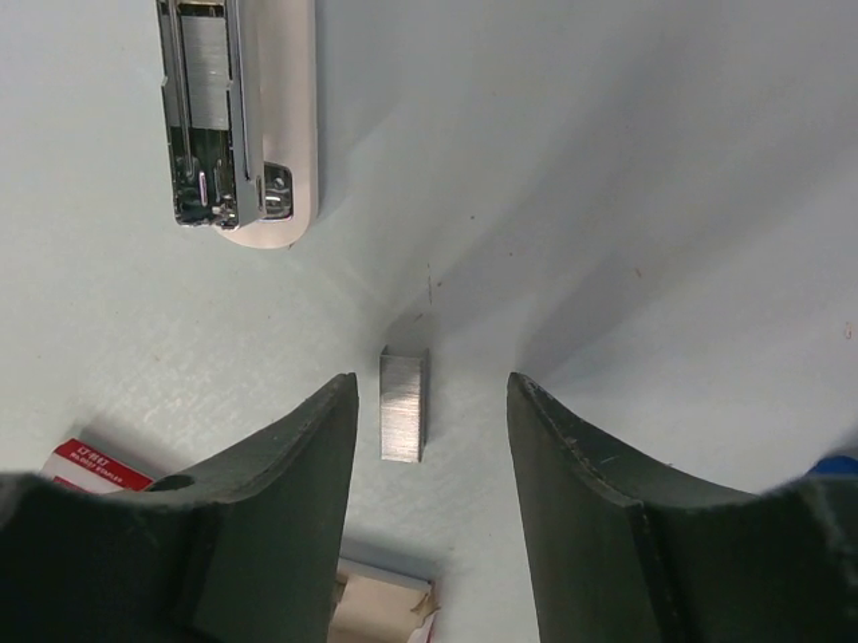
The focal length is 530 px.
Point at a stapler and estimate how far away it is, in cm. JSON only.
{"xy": [239, 56], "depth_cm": 10.7}
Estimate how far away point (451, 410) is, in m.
0.160
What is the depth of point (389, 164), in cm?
13.6
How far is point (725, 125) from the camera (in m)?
0.121
